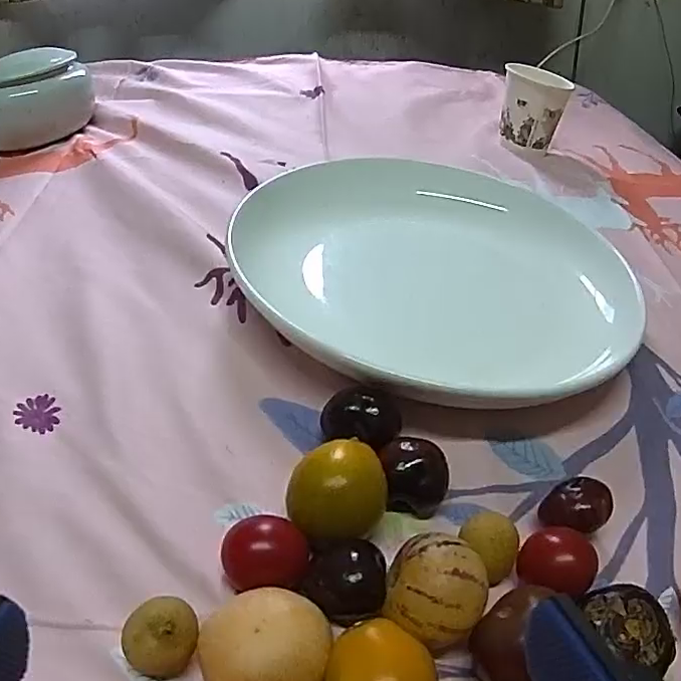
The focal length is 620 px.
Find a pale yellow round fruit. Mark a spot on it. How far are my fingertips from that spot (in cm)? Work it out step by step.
Where the fingertips would meet: at (272, 584), depth ≈ 13.1 cm
Pale yellow round fruit: at (265, 644), depth ≈ 18.6 cm
Forward = object depth - fingertip depth = 18.6 - 13.1 = 5.5 cm
Right of the fingertips ≈ -0.2 cm
Down from the fingertips ≈ 3.5 cm
Distance = sqrt(forward^2 + right^2 + down^2) = sqrt(5.5^2 + (-0.2)^2 + 3.5^2) = 6.5 cm
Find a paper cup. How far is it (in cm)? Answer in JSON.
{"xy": [538, 95], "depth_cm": 48.8}
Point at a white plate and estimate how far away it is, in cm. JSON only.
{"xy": [450, 285], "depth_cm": 36.3}
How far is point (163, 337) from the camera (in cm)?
33.4
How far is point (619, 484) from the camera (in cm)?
26.7
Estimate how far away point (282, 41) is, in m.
1.085
